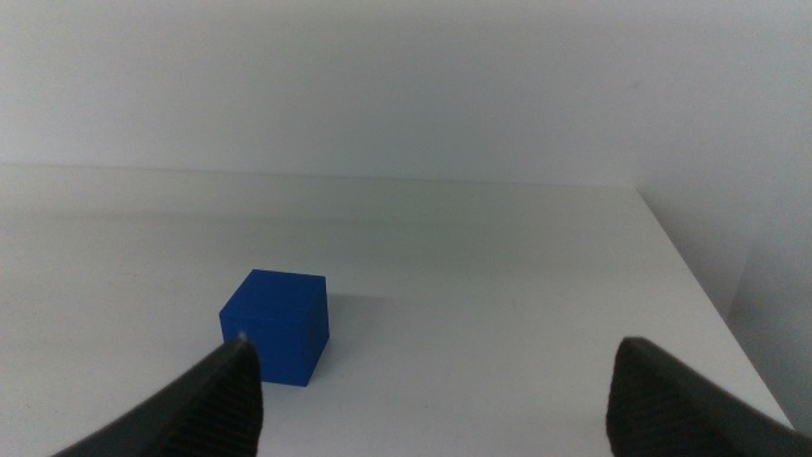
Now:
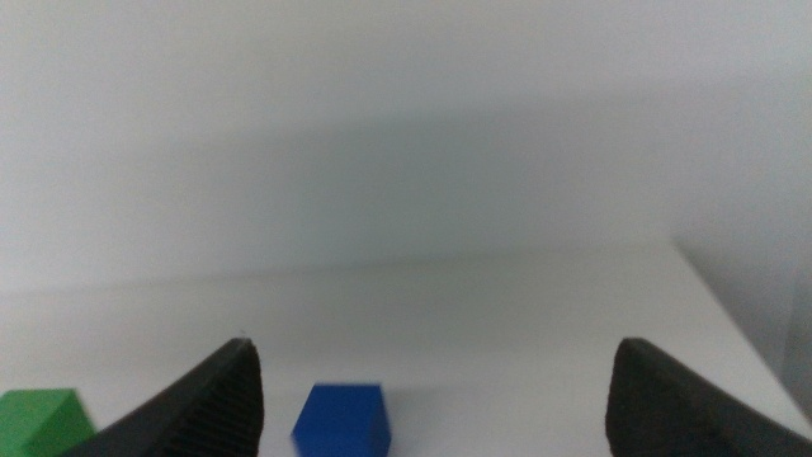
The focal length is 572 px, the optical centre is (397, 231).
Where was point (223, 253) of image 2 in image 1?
[172, 147]
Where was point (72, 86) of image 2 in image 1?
out of view
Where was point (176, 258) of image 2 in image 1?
[120, 147]
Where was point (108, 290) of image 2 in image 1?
[42, 172]
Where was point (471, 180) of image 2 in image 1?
[444, 98]
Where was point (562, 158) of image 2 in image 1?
[541, 84]
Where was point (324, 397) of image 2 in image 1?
[262, 282]
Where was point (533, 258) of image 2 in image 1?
[498, 187]
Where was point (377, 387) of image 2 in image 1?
[321, 279]
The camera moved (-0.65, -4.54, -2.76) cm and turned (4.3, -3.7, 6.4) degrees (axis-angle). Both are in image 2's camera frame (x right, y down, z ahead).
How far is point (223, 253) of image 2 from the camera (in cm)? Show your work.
Same point in image 1: (172, 147)
Lens distortion: small
Without the rotation = (172, 147) rotated by (-4.3, 3.7, -6.4) degrees = (210, 215)
Parallax in y = 215 - 253 = -38 px
Pixels from centre = 215 - 231 = -16 px
Depth = (focal length × move down - pixels from centre × move ahead) / parallax = (572 × (-4.54) - (-16) × (-2.76)) / (-38) = (-2596.88 - 44.16) / (-38) = -2641.04 / (-38) = 69.5 cm
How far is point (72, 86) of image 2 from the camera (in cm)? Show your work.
Same point in image 1: out of view, so can't triangulate
Depth by eye ≈ 62.2 cm
